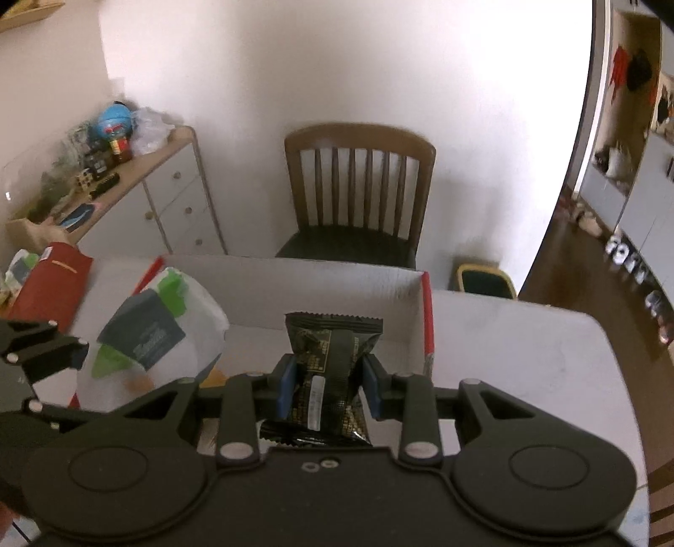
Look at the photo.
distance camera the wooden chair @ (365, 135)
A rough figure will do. around 840 mm
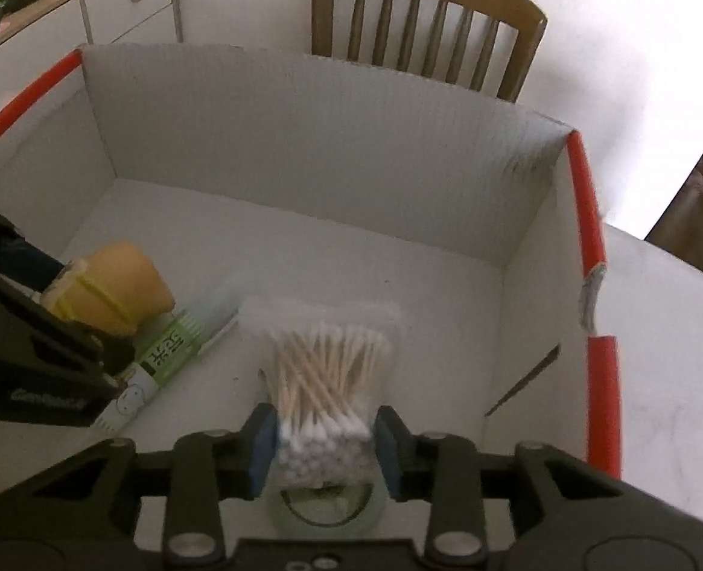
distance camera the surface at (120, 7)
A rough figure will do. around 664 mm
